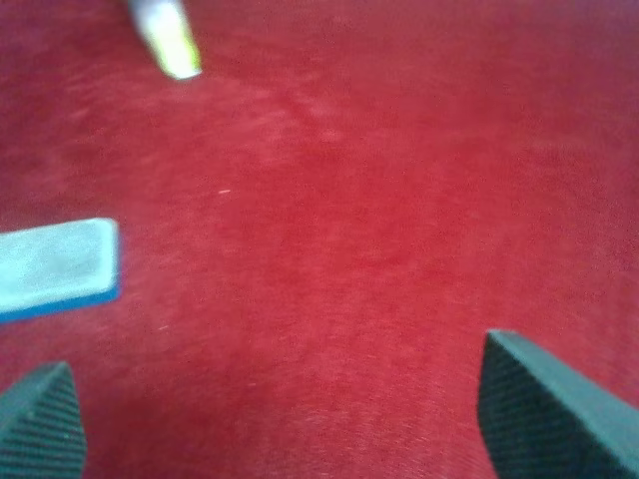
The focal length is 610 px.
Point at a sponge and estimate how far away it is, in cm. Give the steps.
Pixel: (55, 265)
Endpoints: (50, 224), (65, 309)
Span in the image = sqrt((65 - 50)**2 + (309 - 224)**2) = 86 px
Physical span ~ 5.5 cm
Distance = focal length * physical span / span in the image = 610 * 5.5 / 86 = 39.0 cm
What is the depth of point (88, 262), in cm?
37.6
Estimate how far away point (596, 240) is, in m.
0.393
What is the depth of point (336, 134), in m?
0.448
